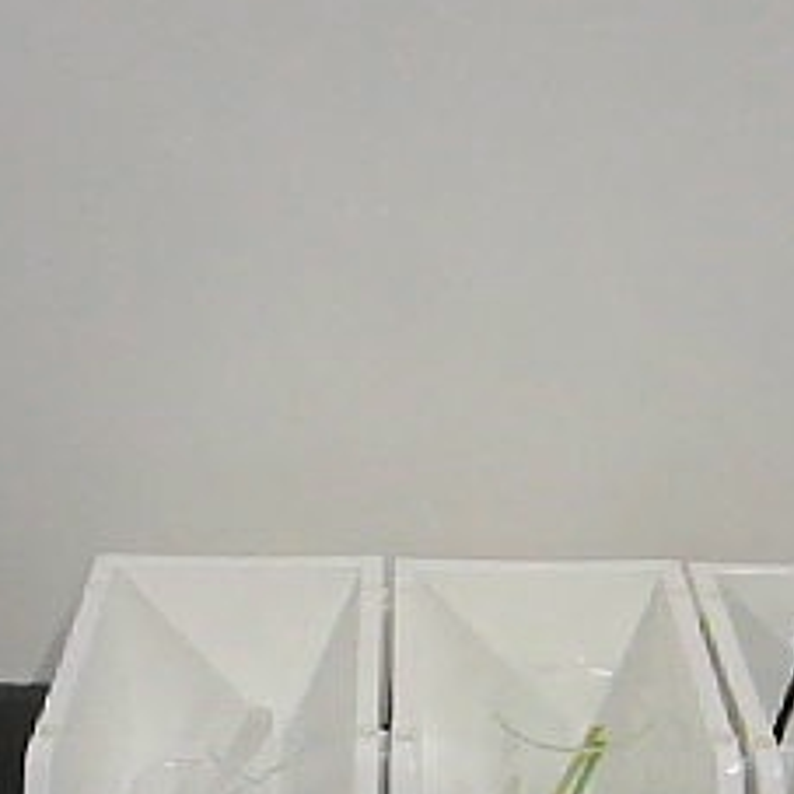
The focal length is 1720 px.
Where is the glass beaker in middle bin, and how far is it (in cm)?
(564, 732), 92.9 cm
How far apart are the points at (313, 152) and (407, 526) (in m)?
0.217
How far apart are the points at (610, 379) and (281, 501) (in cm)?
19.6
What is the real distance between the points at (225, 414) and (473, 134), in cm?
20.4
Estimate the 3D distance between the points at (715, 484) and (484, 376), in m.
0.144
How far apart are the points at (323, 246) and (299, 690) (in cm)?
24.0
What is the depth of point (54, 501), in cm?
96.6
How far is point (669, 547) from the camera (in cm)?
97.8
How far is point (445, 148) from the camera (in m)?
0.890
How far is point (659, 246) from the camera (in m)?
0.907
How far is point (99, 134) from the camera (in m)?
0.882
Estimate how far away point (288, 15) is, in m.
0.860
